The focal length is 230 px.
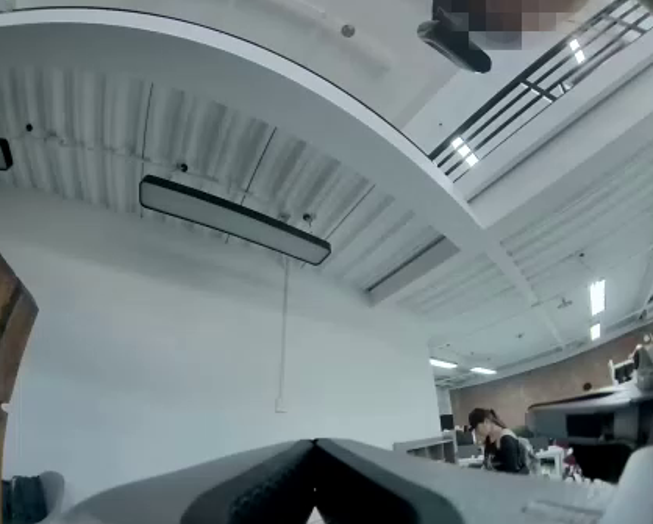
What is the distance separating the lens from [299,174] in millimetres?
1484

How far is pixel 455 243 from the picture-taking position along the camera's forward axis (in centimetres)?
165.7

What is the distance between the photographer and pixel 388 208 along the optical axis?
1.70m

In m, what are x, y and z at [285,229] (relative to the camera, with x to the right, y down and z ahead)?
(-0.232, -0.190, 1.348)

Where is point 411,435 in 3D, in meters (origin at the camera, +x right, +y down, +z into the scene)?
(0.860, 1.600, 1.802)

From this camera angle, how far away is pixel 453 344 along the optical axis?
4.04 m

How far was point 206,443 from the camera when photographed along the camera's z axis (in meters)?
0.95

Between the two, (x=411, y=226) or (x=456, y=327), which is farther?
(x=456, y=327)

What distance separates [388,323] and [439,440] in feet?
4.43

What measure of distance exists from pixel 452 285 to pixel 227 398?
2.45 meters

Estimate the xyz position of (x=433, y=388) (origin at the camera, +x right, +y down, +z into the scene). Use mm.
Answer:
(1281, 1407, 2366)

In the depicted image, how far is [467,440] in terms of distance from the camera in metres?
2.98

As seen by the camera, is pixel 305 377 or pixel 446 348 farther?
pixel 446 348

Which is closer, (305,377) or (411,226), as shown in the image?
(305,377)

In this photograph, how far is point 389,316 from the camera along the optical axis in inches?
101.13

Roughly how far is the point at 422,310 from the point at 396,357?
92.3 centimetres

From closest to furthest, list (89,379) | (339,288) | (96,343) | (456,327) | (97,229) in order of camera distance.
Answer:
(89,379), (96,343), (97,229), (339,288), (456,327)

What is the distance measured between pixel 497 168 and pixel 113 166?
2.49 m

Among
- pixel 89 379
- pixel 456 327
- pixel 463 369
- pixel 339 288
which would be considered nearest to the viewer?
pixel 89 379

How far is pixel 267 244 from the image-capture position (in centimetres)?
141.2

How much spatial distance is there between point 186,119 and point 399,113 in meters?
2.62

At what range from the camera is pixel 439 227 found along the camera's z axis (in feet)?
5.06

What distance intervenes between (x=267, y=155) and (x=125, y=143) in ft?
2.87
